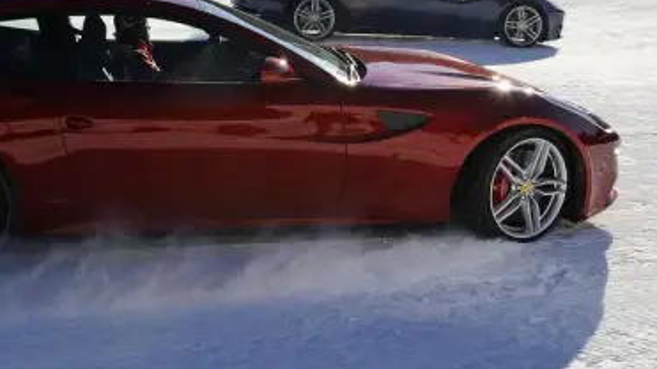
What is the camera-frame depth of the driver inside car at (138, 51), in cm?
396.3
